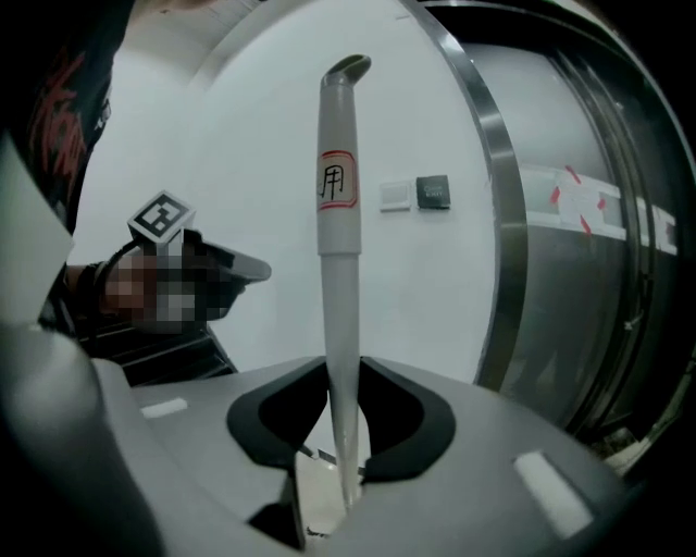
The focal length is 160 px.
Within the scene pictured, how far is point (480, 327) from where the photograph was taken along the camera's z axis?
368mm

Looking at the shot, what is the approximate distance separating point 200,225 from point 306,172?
41.32 inches

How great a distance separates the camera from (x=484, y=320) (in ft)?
1.188

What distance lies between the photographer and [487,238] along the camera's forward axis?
0.343 metres

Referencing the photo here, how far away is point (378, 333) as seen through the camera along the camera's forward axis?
49.0 cm

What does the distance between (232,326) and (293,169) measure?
0.936 m

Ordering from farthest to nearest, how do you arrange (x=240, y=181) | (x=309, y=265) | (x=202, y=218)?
(x=202, y=218), (x=240, y=181), (x=309, y=265)

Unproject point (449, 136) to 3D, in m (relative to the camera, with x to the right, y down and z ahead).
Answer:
(0.287, -0.402, 0.340)

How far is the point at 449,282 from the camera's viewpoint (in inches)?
15.60

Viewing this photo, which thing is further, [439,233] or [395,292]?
[395,292]

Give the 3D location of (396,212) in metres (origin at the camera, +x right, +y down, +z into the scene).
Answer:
(0.133, -0.181, 0.436)

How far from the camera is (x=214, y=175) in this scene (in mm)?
833

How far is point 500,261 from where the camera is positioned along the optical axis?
313 mm

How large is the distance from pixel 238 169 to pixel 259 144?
7.53 inches

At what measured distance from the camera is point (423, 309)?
430 millimetres

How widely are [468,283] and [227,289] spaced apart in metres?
0.514

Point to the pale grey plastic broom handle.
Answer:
(338, 251)

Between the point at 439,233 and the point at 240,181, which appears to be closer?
the point at 439,233
